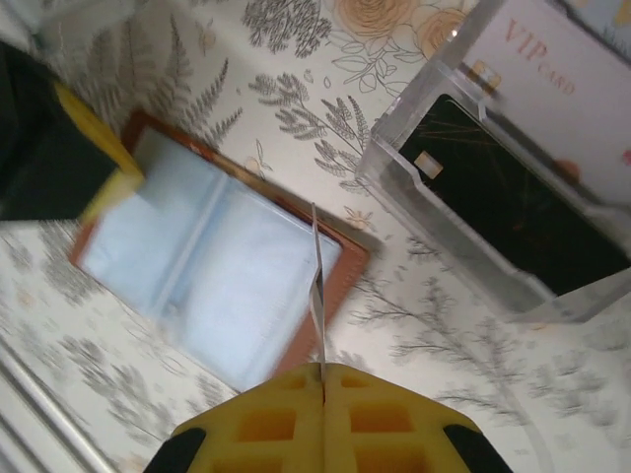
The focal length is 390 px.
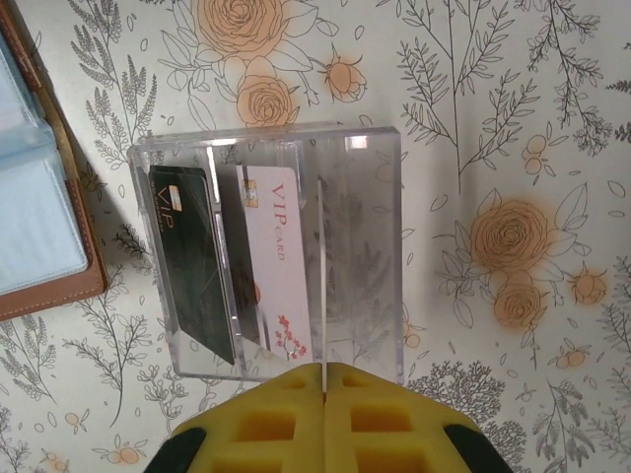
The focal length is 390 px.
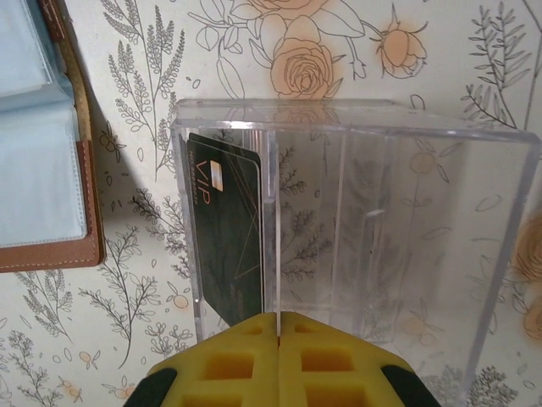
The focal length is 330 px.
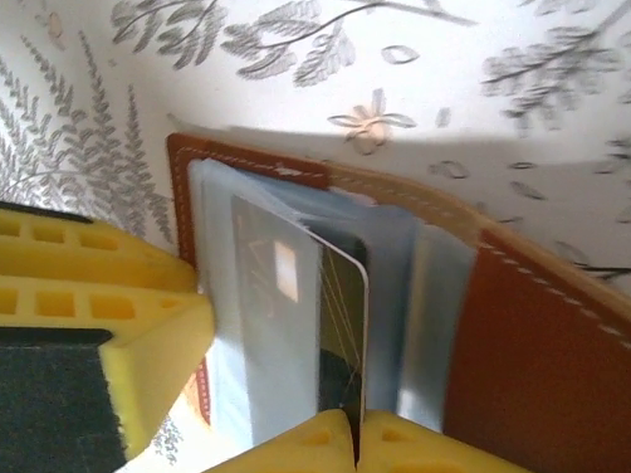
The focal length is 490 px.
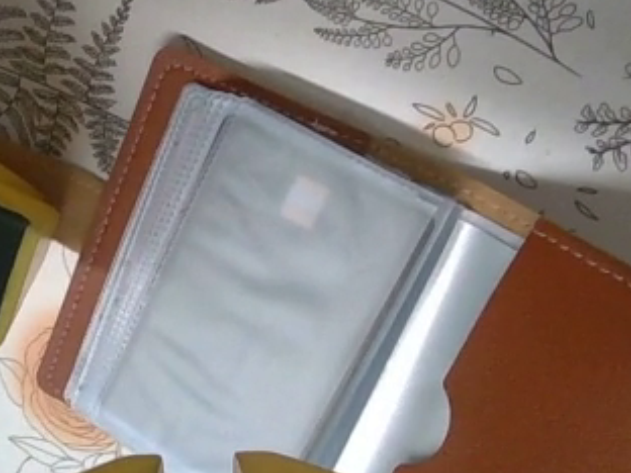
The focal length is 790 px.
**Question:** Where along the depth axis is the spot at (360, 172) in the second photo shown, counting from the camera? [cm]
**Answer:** 18.9 cm

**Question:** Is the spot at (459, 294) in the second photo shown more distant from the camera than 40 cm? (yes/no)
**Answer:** No

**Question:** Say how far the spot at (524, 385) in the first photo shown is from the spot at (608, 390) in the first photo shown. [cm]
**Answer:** 3.5 cm

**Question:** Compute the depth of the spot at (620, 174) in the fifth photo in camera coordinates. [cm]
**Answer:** 18.2 cm

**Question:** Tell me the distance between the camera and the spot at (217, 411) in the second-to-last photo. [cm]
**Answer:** 17.2 cm

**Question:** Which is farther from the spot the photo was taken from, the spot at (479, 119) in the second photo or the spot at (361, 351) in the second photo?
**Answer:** The spot at (361, 351) in the second photo

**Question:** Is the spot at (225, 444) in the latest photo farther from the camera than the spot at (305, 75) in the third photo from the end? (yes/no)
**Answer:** Yes

